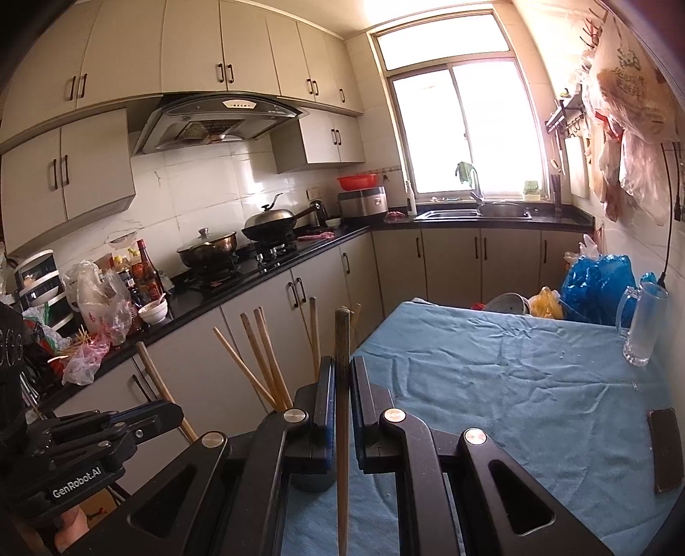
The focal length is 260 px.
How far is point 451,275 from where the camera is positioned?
1.52m

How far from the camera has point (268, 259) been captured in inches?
50.00

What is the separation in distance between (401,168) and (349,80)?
0.92m

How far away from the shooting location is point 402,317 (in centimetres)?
63.0

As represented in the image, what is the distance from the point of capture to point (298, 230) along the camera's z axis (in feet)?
6.13

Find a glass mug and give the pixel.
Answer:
[642,324]

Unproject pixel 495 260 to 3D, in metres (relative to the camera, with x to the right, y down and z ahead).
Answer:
(0.907, -0.200, 1.309)

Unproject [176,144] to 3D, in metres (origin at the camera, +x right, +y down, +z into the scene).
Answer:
(-0.886, -0.826, 1.061)

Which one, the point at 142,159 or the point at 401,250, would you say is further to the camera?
the point at 401,250

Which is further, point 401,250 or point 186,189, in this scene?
point 401,250

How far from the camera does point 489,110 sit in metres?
1.36

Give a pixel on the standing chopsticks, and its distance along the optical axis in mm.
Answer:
(264,360), 271 mm

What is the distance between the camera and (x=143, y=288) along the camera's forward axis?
2.755 ft

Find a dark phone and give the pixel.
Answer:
(666, 448)

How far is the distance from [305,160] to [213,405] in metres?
1.49

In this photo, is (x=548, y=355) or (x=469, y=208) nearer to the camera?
(x=548, y=355)

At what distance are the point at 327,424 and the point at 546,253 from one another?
1.55 meters

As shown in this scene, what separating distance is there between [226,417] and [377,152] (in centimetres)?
216.7

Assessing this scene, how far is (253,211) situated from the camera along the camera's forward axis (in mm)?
1609

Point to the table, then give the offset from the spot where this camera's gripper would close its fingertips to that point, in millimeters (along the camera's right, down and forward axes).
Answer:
(492,385), offset (258, 116, 236)

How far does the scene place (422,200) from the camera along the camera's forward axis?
2032 millimetres
